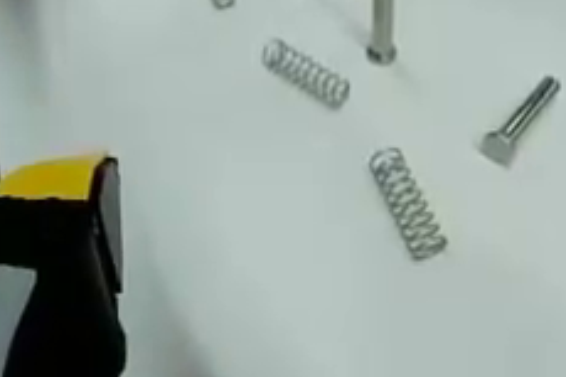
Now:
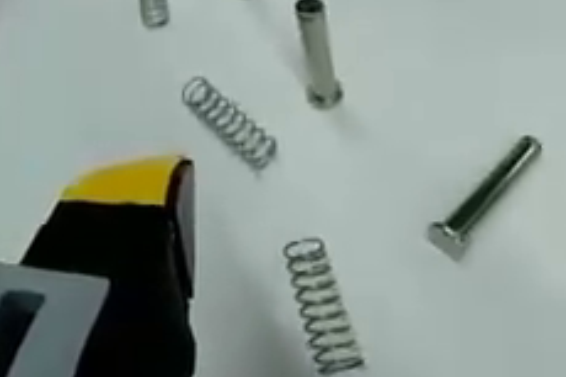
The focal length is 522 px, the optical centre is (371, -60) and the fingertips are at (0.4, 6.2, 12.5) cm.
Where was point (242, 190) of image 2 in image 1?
[322, 123]
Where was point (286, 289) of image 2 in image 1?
[373, 194]
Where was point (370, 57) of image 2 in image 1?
[414, 28]
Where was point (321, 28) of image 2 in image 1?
out of view
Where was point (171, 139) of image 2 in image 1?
[247, 95]
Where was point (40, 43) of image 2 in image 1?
[111, 22]
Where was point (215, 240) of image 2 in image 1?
[300, 163]
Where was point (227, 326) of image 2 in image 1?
[316, 233]
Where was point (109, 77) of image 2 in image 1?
[186, 46]
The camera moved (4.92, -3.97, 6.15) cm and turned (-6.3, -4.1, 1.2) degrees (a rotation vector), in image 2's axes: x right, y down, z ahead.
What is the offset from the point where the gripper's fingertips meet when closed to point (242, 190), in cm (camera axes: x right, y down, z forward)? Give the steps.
Same point in image 1: (322, 123)
Lens distortion: too large to triangulate
Estimated depth ~ 19.2 cm
Right of the camera ~ -5.3 cm
Down from the camera ~ 10.3 cm
Offset = (right, down, depth) - fingertips = (-5.3, 10.3, 19.2) - (0.4, 6.2, 12.5) = (-5.7, 4.1, 6.7) cm
Between the fingers? no
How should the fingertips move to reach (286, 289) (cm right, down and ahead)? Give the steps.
Same point in image 1: (373, 194)
Lens distortion: too large to triangulate
Estimated depth ~ 15.7 cm
Right of the camera ~ -3.1 cm
Down from the camera ~ 12.6 cm
Offset = (right, down, depth) - fingertips = (-3.1, 12.6, 15.7) - (0.4, 6.2, 12.5) = (-3.5, 6.4, 3.2) cm
Between the fingers? no
